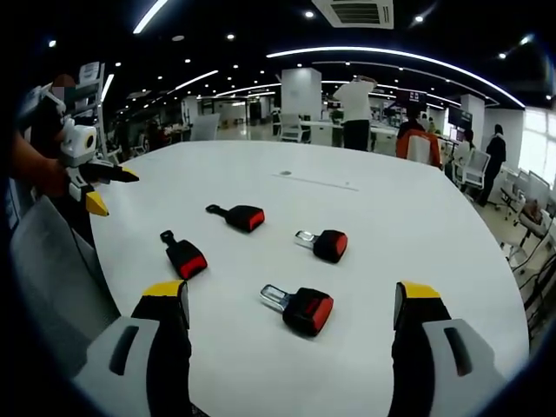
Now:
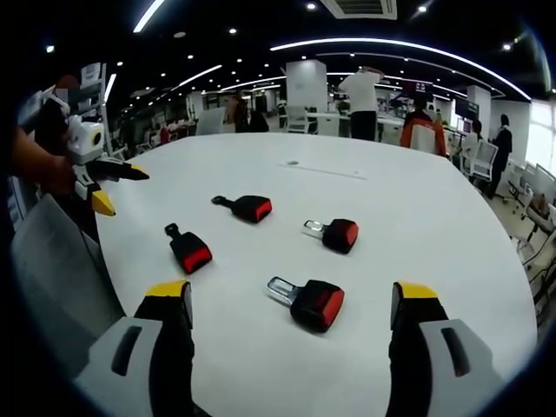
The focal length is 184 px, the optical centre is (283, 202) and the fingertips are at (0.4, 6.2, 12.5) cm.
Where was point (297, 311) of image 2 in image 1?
[289, 316]
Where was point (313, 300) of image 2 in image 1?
[303, 306]
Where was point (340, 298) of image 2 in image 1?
[330, 305]
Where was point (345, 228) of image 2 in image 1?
[335, 239]
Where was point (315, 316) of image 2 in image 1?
[306, 321]
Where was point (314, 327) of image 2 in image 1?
[305, 331]
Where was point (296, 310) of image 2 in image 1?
[288, 316]
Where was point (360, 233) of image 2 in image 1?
[350, 243]
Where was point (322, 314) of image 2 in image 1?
[312, 320]
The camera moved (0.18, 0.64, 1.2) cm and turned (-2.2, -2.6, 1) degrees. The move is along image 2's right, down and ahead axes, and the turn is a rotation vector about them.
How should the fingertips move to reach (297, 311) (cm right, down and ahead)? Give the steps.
Same point in image 1: (289, 316)
Lens distortion: too large to triangulate
Depth by eye ≈ 17.1 cm
Right of the camera ≈ 1.5 cm
Down from the camera ≈ 11.5 cm
From the fingertips = (right, down, depth) − fingertips = (1.5, 11.5, 17.1) − (0.4, 6.2, 12.5) = (1.1, 5.3, 4.6) cm
If I closed now, would that point be between the fingertips? no
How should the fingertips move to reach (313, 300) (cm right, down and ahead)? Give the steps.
Same point in image 1: (303, 306)
Lens distortion: too large to triangulate
Depth by eye ≈ 17.4 cm
Right of the camera ≈ 3.1 cm
Down from the camera ≈ 10.4 cm
From the fingertips = (right, down, depth) − fingertips = (3.1, 10.4, 17.4) − (0.4, 6.2, 12.5) = (2.7, 4.2, 4.9) cm
If I closed now, would that point be between the fingertips? no
